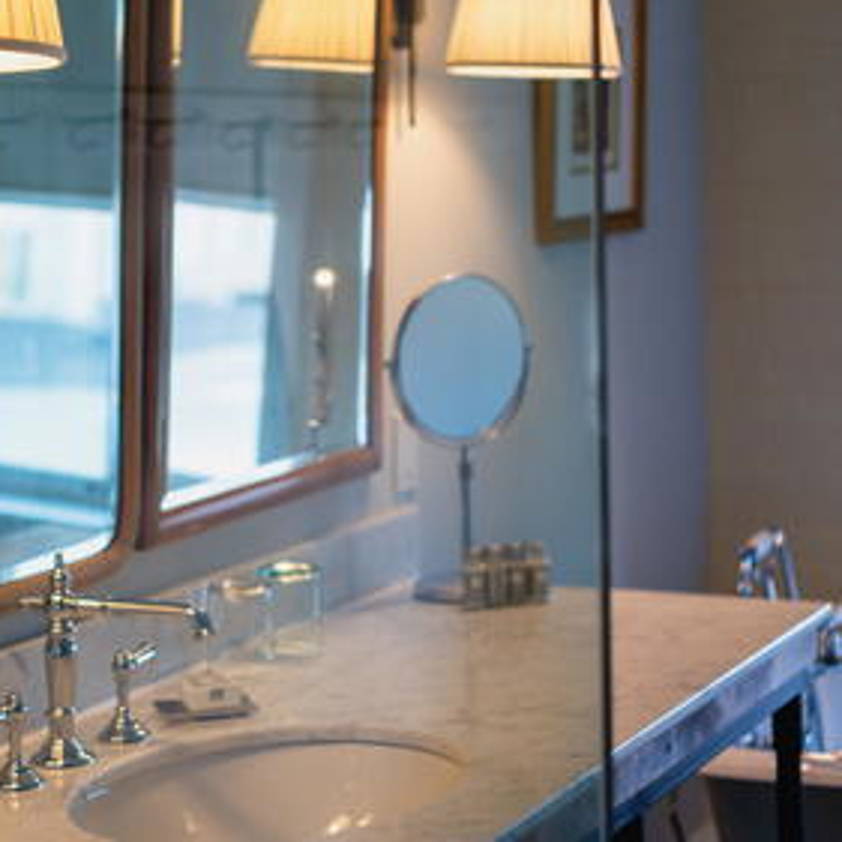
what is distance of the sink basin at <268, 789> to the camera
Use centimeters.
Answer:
305.2 cm
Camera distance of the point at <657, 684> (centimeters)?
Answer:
380.3 cm
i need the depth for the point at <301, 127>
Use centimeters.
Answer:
315.5 cm
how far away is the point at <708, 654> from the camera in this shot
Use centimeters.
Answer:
395.4 cm
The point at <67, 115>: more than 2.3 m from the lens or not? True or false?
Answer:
true
